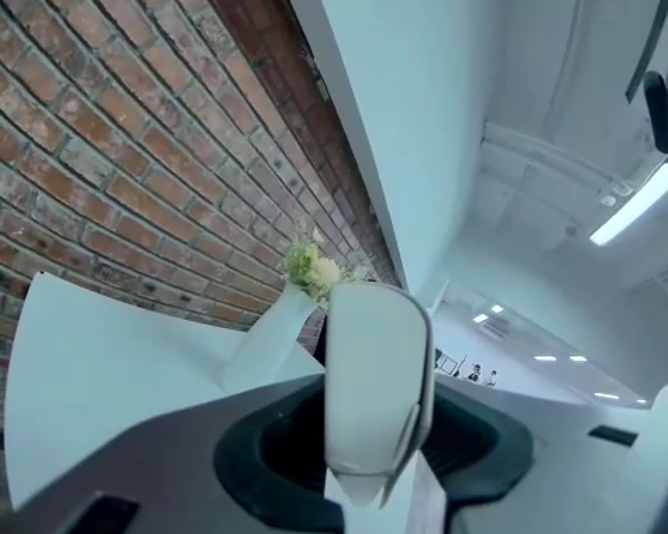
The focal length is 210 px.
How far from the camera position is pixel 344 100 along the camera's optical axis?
19.96 inches

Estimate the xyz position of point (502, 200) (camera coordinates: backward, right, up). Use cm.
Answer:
(-213.5, 212.1, 87.9)

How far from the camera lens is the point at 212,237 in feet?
1.84

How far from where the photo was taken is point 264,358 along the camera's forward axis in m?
0.37

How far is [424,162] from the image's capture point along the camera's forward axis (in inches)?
36.41

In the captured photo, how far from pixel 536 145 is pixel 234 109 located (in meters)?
2.06

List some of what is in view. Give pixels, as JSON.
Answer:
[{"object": "case", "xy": [375, 359]}]

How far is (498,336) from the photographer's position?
4842mm

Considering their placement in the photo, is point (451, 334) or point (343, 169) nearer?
point (343, 169)

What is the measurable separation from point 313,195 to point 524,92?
6.599 ft

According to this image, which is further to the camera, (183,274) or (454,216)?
(454,216)

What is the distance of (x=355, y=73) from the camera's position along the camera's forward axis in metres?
0.43

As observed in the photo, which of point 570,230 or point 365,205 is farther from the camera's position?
point 570,230

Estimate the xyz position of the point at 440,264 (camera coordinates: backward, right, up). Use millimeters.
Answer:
(-2810, 1524, 43)

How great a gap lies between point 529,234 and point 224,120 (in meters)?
3.63

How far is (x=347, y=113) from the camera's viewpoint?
0.55 metres

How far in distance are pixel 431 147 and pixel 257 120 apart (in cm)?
82.1

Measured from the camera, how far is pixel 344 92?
0.48 m
